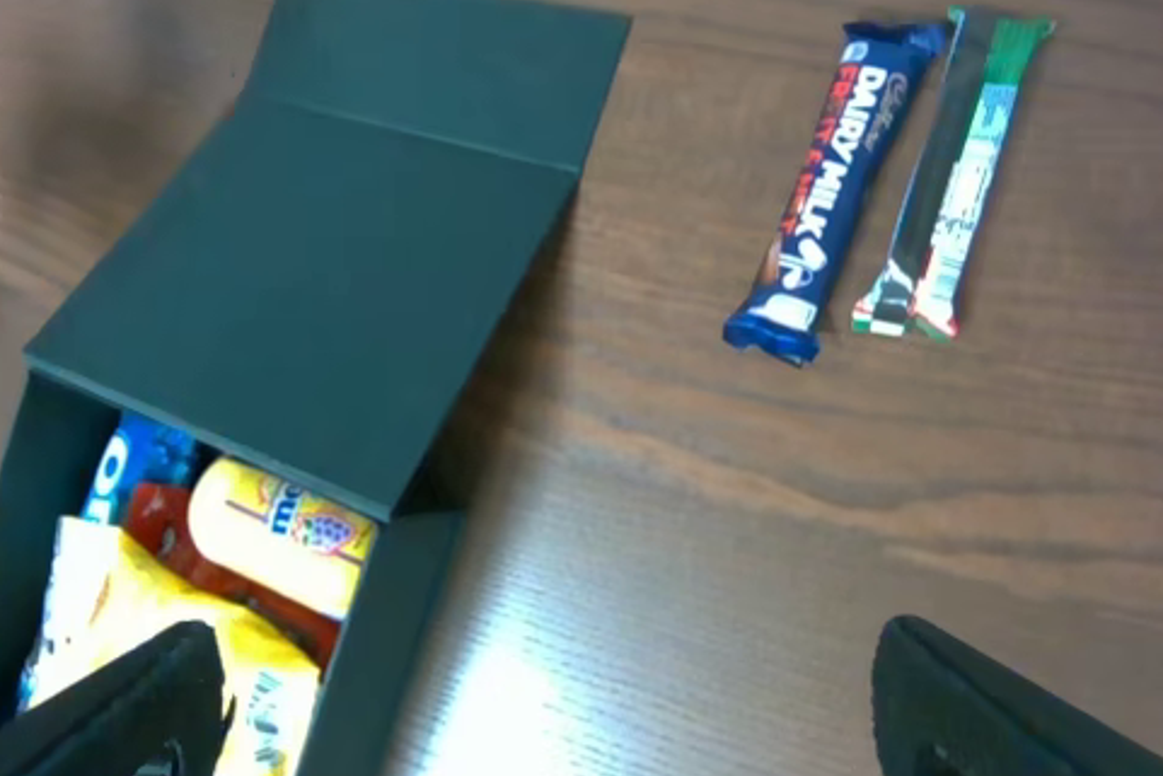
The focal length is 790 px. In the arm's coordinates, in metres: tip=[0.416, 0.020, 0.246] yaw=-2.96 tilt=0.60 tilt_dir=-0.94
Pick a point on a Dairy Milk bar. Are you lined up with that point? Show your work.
Dairy Milk bar: at (832, 184)
Spot straight below the gripper: (708, 534)
Offset right in the image: about 0.053 m
Offset up in the image: about 0.141 m
Image right, in the arm's axes = (cos(yaw), sin(yaw)) = (cos(-2.96), sin(-2.96)) = (-0.984, -0.181)
Image up, in the arm's axes = (-sin(yaw), cos(yaw)) = (0.181, -0.984)
Move = offset right * image right + offset up * image up = 0.053 * (-0.984, -0.181) + 0.141 * (0.181, -0.984) = (-0.027, -0.148) m
Target = tip + move = (0.416, 0.020) + (-0.027, -0.148) = (0.389, -0.128) m
Length of the move = sqrt((-0.027)^2 + (-0.148)^2) = 0.150 m
Lined up (within 0.02 m)? 0.150 >= 0.02, so no
